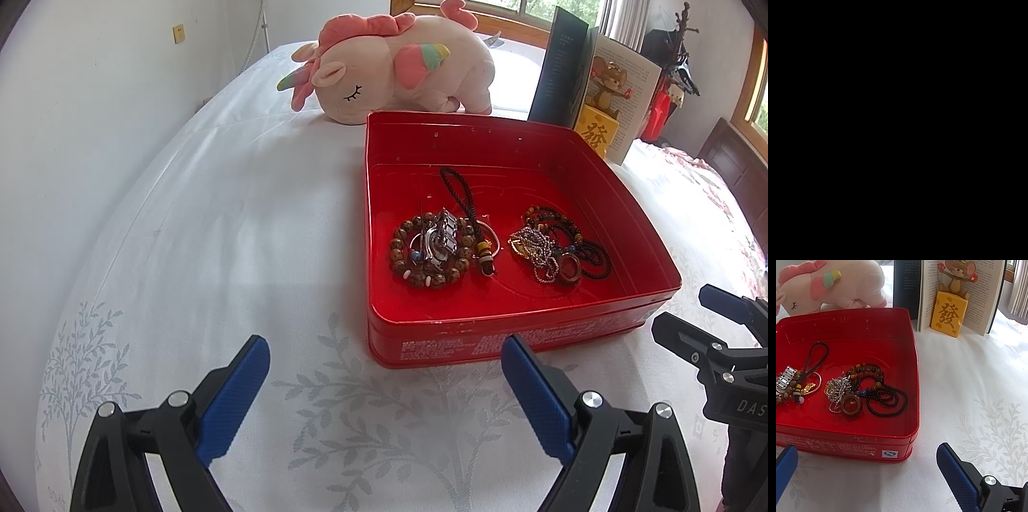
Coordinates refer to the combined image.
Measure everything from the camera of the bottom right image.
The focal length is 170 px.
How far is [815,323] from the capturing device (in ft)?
0.929

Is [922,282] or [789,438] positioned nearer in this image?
[789,438]

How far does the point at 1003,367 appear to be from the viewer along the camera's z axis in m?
0.301

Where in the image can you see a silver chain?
(839, 391)

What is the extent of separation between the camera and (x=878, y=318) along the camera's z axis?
0.287 meters

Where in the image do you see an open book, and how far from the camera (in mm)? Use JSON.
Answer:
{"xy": [986, 293], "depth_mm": 302}

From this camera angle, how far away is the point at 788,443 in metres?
0.152

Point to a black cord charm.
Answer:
(811, 364)

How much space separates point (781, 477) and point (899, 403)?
17.6 cm

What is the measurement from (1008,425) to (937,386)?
12.6cm

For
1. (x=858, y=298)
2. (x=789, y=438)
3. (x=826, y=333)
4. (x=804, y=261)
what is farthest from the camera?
(x=804, y=261)

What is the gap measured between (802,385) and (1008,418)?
323mm

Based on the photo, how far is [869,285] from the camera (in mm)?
361

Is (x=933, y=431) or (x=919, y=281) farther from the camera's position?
(x=919, y=281)

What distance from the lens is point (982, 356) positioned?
0.317 meters

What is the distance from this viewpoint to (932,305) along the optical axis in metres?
0.336

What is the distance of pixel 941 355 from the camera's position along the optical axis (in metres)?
0.303

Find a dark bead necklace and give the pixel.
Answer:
(887, 398)

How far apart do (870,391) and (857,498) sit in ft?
0.439

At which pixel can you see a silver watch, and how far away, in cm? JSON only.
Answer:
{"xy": [784, 381], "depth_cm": 21.3}

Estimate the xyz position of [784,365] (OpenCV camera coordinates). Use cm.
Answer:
(-21.6, -4.3, 26.7)

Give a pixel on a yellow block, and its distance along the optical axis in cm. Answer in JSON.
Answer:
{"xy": [950, 315], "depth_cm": 33.4}

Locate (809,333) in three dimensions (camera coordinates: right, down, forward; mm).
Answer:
(-180, -109, 298)
